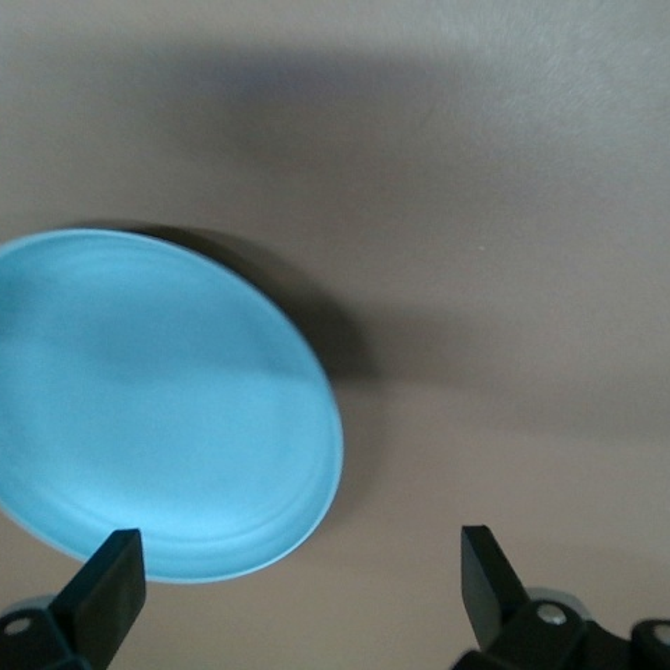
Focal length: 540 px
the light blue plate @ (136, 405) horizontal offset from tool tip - 9.5 cm to the left
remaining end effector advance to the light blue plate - 12.1 cm
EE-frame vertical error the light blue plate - 1.0 cm up
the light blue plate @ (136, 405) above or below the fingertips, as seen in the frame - above
